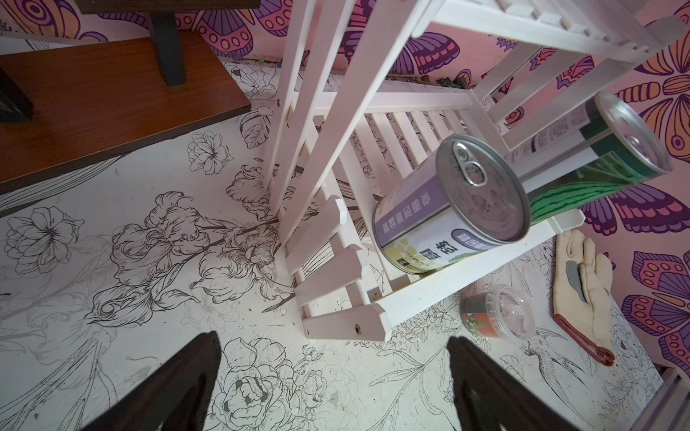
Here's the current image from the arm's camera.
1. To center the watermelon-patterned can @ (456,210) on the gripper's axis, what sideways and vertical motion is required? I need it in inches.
right: 2.8 in; up: 1.0 in
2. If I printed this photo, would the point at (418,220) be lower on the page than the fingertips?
no
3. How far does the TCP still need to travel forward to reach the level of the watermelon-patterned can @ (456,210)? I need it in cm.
6.1 cm
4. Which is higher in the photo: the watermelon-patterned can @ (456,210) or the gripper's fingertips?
the watermelon-patterned can @ (456,210)
